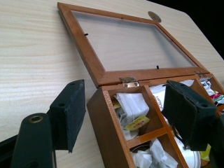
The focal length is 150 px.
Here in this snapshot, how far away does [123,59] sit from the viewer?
0.27 meters

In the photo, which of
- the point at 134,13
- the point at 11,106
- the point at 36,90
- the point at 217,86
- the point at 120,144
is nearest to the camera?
the point at 120,144

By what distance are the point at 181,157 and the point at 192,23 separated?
573mm

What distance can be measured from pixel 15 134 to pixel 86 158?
0.255 ft

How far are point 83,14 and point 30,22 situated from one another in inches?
3.67

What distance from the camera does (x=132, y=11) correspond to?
409 millimetres

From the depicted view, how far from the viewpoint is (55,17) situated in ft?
0.87

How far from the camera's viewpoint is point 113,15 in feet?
1.05

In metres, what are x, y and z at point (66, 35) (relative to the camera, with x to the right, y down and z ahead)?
(-0.076, -0.082, 0.255)

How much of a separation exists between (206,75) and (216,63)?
9.90 inches

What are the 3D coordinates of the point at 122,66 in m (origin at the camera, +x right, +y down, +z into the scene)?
(0.018, -0.028, 0.251)

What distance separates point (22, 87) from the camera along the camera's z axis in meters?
0.18

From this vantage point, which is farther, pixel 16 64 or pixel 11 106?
pixel 16 64

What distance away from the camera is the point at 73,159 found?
16.3 cm

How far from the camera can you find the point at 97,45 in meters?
0.26

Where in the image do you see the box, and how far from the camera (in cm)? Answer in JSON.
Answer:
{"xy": [107, 119], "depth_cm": 15.9}

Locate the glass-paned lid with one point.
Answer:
(122, 42)

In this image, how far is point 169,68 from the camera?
256 millimetres

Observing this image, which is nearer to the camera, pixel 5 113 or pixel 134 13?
pixel 5 113
